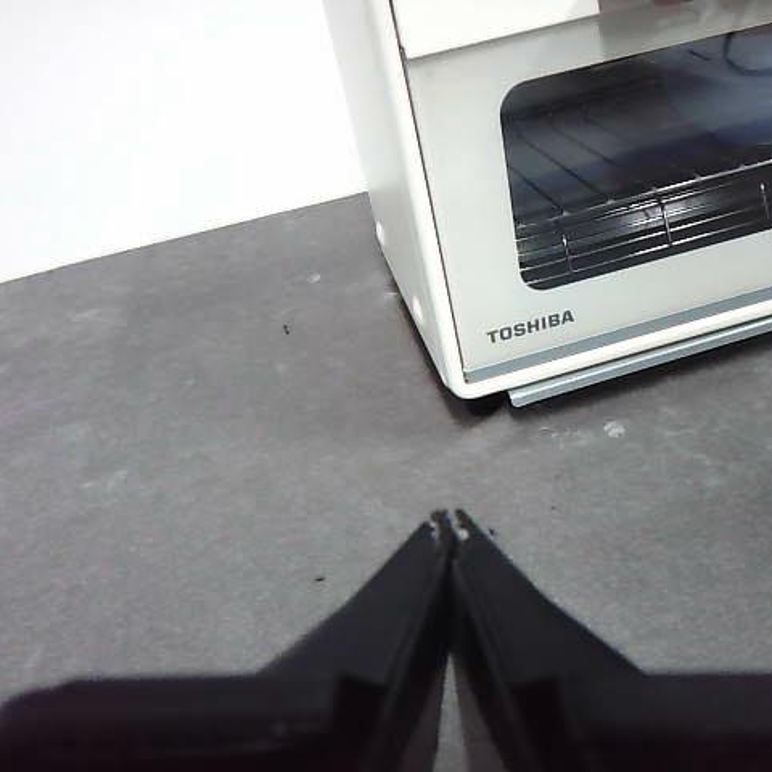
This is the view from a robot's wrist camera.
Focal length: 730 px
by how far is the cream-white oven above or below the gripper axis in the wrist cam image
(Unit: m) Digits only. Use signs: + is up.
0.030
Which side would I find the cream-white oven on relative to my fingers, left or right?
right
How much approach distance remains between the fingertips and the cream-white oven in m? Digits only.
0.231
